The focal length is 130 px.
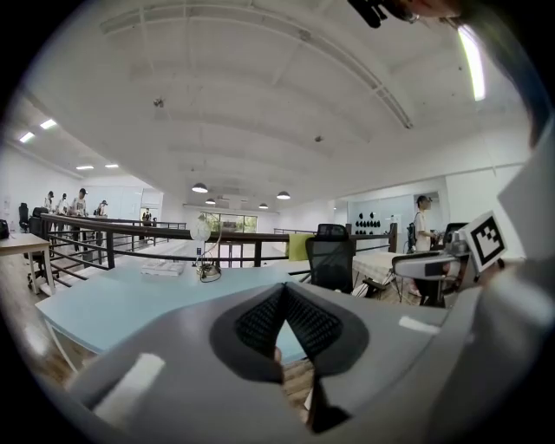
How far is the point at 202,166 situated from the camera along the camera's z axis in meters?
4.25

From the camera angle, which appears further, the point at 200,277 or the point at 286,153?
the point at 286,153

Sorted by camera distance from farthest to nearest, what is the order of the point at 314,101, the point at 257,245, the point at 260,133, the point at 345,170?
the point at 345,170
the point at 260,133
the point at 314,101
the point at 257,245

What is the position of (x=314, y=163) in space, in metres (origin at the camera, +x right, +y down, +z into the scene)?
(1.262, -2.058, 4.376)

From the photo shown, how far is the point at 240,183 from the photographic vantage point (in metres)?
5.59

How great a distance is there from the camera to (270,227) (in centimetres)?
664.8

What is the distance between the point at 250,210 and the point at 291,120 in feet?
15.59

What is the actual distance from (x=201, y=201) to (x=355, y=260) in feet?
22.09

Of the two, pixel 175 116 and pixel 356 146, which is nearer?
pixel 175 116

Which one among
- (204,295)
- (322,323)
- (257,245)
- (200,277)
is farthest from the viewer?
(257,245)

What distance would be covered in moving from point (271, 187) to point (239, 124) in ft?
11.33

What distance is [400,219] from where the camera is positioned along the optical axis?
351.7 centimetres

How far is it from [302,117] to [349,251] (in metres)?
3.07

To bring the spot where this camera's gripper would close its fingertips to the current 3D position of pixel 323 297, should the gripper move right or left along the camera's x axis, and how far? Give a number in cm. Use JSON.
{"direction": "right", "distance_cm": 2.2}

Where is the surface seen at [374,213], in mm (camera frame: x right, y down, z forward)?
(3665, -269, 4388)

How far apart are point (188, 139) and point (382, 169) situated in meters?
5.35

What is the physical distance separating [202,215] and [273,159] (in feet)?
13.33

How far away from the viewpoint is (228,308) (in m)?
0.07

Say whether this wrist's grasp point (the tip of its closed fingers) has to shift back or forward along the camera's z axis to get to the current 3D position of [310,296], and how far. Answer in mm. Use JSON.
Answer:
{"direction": "back", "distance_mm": 29}

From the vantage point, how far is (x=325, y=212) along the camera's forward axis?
471.1cm

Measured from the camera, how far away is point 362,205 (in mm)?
4819

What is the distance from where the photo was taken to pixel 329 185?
4.27 meters

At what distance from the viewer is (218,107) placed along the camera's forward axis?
221.9cm

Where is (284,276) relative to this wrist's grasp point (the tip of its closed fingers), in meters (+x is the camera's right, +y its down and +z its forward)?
(0.025, 0.324, 0.734)

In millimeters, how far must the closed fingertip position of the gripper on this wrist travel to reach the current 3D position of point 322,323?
50

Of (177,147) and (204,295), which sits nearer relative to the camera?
(204,295)

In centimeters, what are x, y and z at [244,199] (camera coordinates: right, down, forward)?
(-168.8, -107.6, 628.1)
